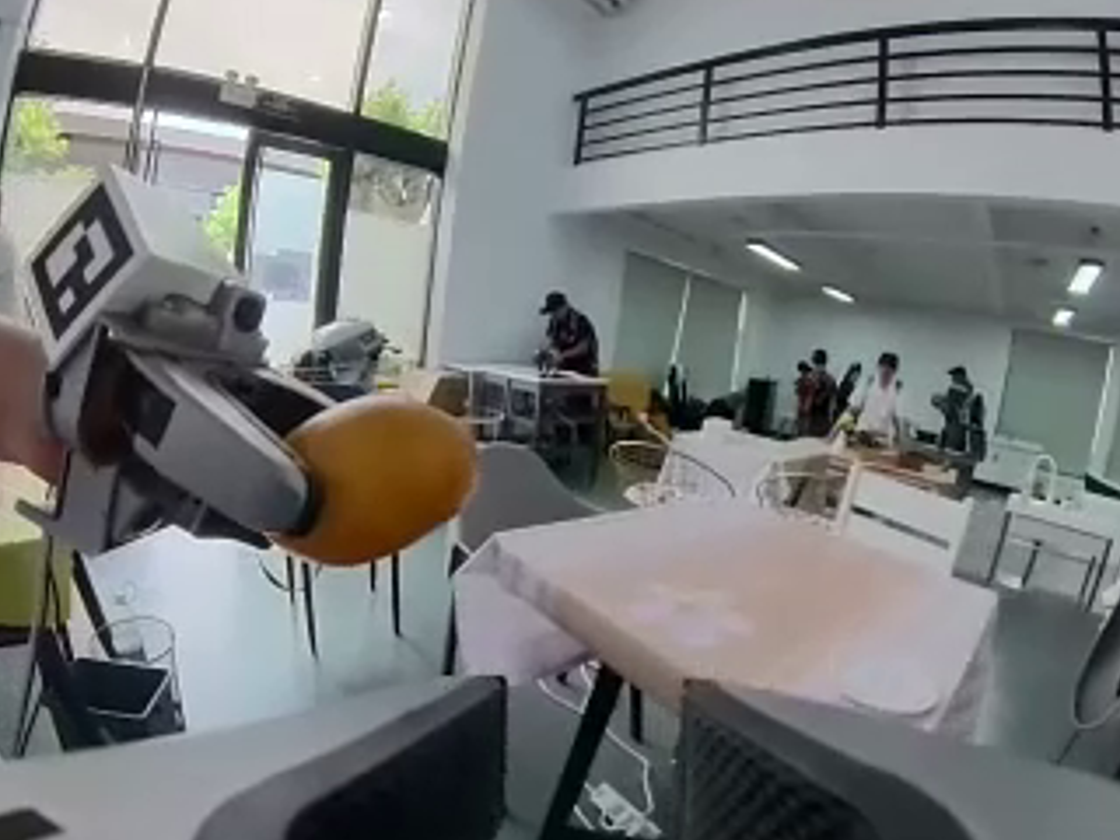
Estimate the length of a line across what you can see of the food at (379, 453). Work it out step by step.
Physical size ≈ 6.4 cm
Endpoints: (379, 393), (379, 558)
Apparent size = 558 − 393 = 165 px
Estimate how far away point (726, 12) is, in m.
3.965
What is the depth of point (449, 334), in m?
4.804
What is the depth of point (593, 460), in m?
4.781
